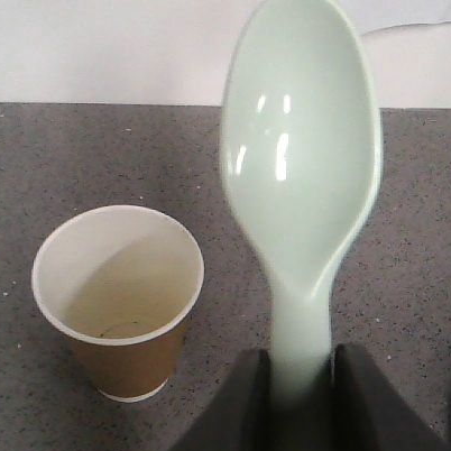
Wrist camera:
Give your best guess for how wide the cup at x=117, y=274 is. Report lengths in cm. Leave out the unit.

8.4

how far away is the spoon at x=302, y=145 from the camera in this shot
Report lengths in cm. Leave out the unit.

13.2

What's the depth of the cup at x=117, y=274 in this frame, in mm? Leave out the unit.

364

